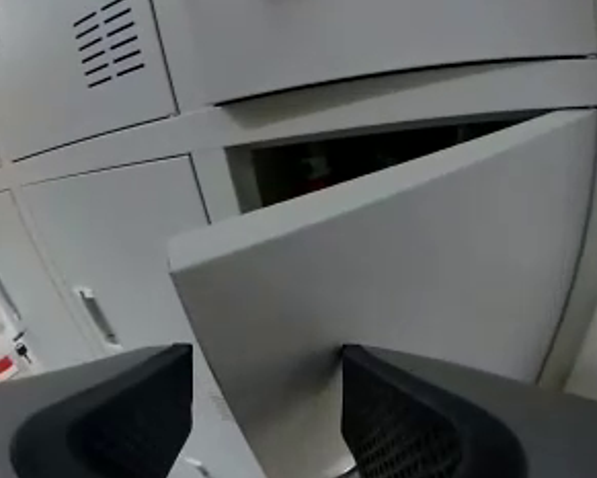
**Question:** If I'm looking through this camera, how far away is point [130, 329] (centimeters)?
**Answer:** roughly 36.7 centimeters

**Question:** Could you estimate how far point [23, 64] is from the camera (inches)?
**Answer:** roughly 8.3 inches

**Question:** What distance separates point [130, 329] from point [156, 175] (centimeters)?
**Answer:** roughly 23.5 centimeters

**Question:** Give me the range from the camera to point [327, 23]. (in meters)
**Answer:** roughly 0.150 meters

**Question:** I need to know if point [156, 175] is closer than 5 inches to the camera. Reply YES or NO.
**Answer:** NO

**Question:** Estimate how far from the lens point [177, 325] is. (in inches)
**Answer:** roughly 13.1 inches

